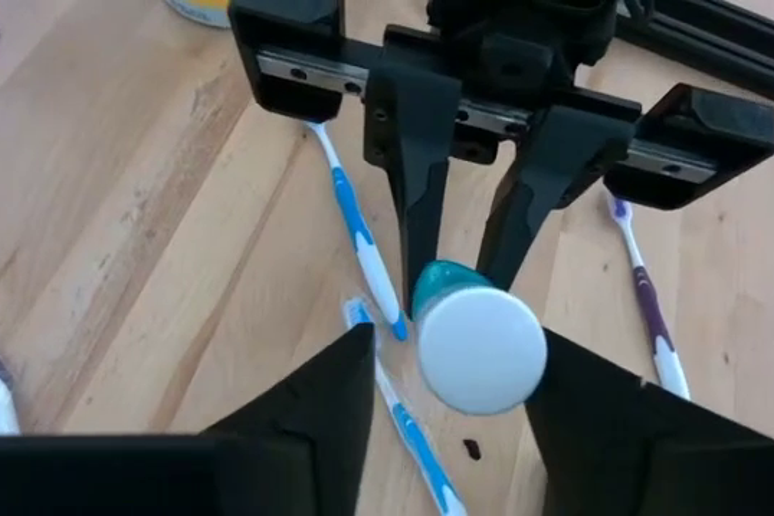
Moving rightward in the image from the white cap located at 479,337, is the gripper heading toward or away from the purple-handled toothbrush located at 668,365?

toward

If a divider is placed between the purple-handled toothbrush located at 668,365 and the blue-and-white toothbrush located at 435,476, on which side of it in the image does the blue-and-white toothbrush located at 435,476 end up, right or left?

left

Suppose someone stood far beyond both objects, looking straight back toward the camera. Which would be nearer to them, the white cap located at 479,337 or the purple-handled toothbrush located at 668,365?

the purple-handled toothbrush

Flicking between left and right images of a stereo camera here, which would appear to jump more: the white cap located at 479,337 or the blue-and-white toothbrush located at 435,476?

the white cap

